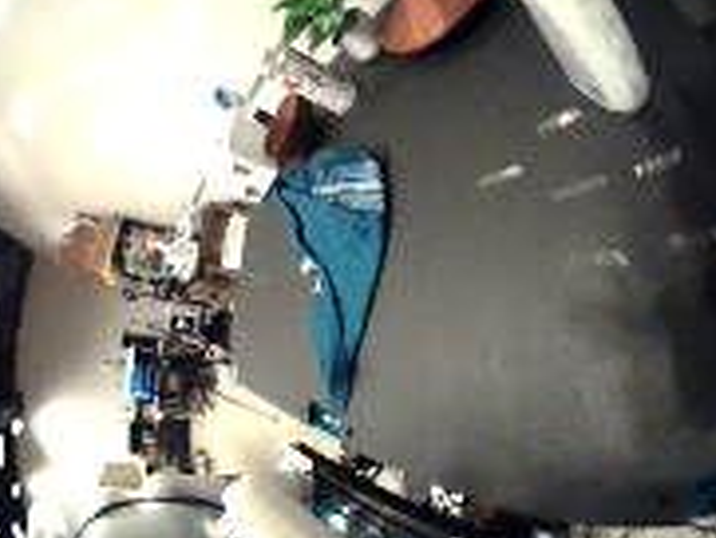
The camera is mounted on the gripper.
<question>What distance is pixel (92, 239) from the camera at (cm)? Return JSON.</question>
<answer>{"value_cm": 189.5}</answer>
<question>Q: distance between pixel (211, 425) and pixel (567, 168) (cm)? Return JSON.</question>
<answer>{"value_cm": 449.0}</answer>
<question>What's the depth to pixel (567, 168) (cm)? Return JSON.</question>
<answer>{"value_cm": 22.5}</answer>
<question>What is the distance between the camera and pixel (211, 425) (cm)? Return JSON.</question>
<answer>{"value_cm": 352.7}</answer>
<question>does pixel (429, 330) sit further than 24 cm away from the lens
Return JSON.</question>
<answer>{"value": true}</answer>
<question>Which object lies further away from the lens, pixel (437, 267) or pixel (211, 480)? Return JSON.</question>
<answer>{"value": "pixel (211, 480)"}</answer>
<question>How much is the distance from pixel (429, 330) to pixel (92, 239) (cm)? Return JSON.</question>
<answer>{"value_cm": 272.9}</answer>
